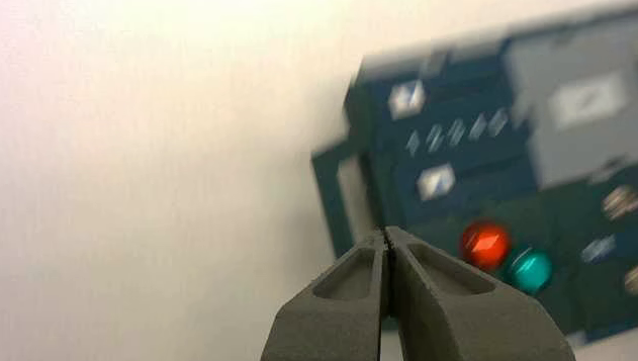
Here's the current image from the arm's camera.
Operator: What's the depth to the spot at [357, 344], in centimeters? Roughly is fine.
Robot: About 7 cm.
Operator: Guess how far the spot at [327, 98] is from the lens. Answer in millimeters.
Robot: About 356 mm.
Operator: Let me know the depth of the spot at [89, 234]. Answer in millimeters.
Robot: About 356 mm.
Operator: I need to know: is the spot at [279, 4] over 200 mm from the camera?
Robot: Yes.
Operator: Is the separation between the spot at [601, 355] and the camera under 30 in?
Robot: Yes.
